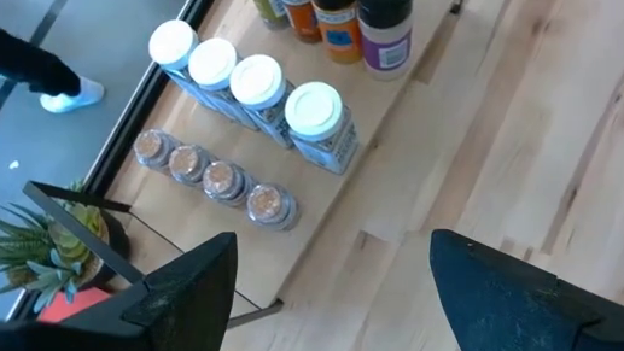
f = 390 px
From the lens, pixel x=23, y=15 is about 1.78m away.
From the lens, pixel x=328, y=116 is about 0.30m away.
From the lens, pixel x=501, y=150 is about 0.42m away.
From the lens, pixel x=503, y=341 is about 0.08m away.
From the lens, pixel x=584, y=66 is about 0.42m away.
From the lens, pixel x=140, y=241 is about 0.47m away.
